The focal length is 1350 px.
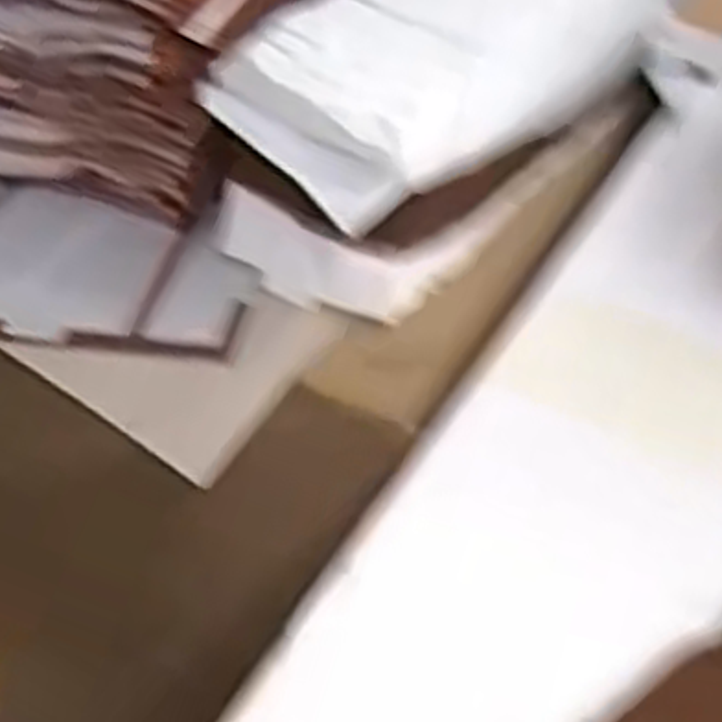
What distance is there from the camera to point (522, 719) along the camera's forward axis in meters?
0.50

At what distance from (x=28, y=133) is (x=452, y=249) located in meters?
0.26

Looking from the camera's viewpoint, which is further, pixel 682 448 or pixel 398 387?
pixel 398 387

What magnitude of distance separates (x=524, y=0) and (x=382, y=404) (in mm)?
211

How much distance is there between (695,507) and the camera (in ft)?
1.78

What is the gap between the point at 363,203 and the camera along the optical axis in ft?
2.00

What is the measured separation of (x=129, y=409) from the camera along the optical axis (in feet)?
2.16

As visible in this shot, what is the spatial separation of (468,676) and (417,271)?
211 millimetres

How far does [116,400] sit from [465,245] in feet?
0.62

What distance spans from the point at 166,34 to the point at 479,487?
283 millimetres

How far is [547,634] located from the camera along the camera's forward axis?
51.8cm

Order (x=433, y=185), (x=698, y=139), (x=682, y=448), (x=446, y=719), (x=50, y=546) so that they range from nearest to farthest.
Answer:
1. (x=446, y=719)
2. (x=682, y=448)
3. (x=433, y=185)
4. (x=698, y=139)
5. (x=50, y=546)

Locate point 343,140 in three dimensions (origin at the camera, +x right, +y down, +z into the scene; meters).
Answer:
(-0.008, -0.100, 0.608)

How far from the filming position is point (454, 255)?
2.233 ft

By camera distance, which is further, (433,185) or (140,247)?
(140,247)

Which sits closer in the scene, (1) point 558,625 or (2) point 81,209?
(1) point 558,625

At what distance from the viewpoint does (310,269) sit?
2.227 ft

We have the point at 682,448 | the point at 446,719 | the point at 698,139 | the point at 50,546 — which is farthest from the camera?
the point at 50,546

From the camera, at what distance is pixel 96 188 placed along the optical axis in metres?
0.76

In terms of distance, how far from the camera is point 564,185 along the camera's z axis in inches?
29.98

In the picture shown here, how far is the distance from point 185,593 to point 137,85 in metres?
0.40

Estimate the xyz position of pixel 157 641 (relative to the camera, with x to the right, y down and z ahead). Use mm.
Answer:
(-142, 195, 973)

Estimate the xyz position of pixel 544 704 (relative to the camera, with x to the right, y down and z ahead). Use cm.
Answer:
(6.6, 12.2, 49.8)
